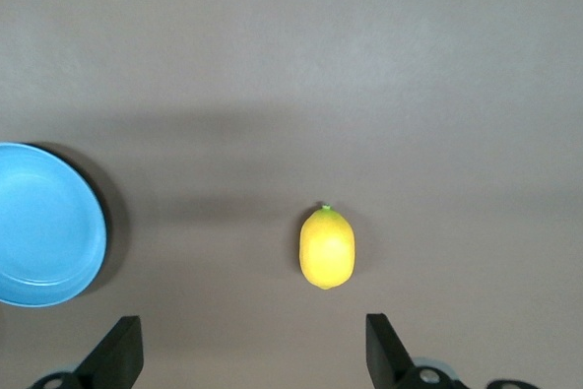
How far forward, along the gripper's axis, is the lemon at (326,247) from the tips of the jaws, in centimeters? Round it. 22 cm more.
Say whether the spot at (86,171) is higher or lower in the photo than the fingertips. The spot at (86,171) is higher in the photo.
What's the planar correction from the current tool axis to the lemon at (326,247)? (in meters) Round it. The gripper should go 0.06 m right and 0.03 m down.
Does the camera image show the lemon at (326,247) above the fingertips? Yes.
